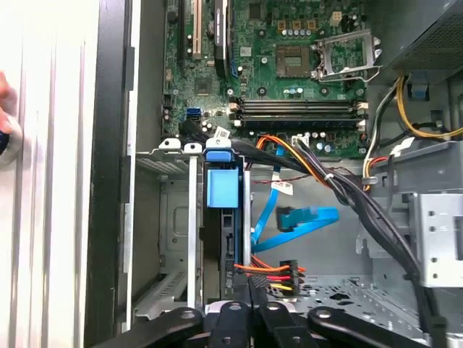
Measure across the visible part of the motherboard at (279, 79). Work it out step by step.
Actual size: about 23.3 cm
Endpoints: (164, 79), (364, 79)
Apparent size = 364 - 164 = 200 px
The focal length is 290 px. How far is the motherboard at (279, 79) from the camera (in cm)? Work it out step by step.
Distance = focal length * actual size / apparent size = 290 * 23.3 / 200 = 33.8 cm
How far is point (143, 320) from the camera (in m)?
0.191
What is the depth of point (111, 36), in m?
0.178
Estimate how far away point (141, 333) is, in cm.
9.9
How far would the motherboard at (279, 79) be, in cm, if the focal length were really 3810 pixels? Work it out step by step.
Distance = focal length * actual size / apparent size = 3810 * 23.3 / 200 = 443.9 cm
